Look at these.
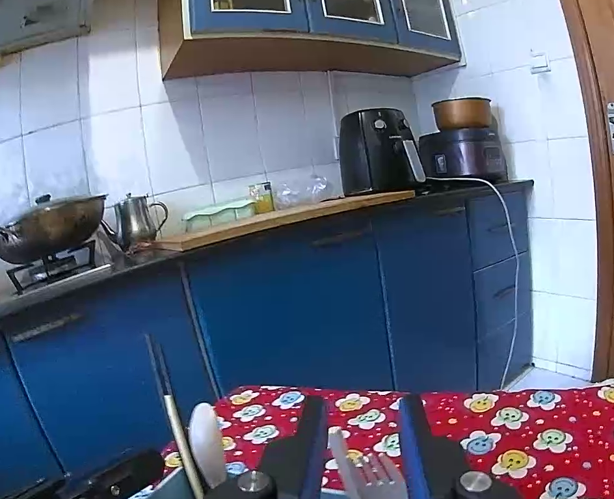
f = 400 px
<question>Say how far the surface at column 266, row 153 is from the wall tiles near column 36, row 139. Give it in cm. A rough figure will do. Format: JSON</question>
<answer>{"result_cm": 79}</answer>
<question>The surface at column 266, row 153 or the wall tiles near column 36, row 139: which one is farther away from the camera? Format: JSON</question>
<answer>{"result": "surface at column 266, row 153"}</answer>
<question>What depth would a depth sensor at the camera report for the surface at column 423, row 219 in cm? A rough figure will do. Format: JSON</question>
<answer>{"result_cm": 106}</answer>
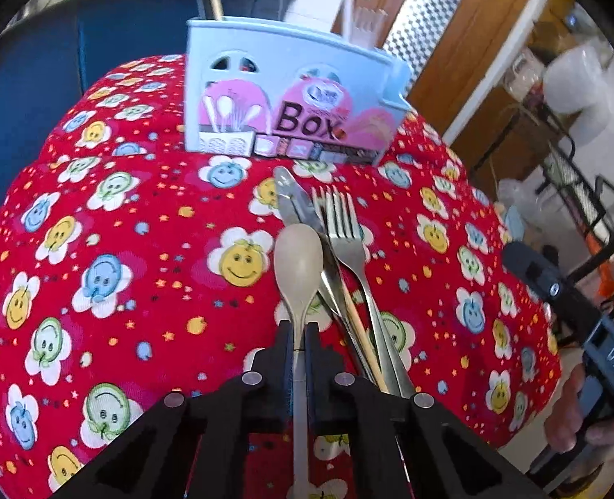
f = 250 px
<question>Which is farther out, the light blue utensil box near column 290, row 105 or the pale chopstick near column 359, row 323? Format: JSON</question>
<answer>{"result": "light blue utensil box"}</answer>
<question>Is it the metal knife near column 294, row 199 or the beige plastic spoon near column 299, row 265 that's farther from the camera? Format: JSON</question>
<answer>{"result": "metal knife"}</answer>
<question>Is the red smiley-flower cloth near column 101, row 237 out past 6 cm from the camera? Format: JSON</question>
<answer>{"result": true}</answer>
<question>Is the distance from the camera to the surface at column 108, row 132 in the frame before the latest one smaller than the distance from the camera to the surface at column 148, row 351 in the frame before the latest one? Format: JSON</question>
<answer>{"result": false}</answer>
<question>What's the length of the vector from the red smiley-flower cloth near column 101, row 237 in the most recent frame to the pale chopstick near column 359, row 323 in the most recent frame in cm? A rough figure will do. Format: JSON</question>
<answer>{"result_cm": 17}</answer>
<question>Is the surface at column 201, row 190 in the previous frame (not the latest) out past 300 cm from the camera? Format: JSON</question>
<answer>{"result": false}</answer>
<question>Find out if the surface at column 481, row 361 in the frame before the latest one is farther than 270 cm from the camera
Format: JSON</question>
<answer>{"result": false}</answer>
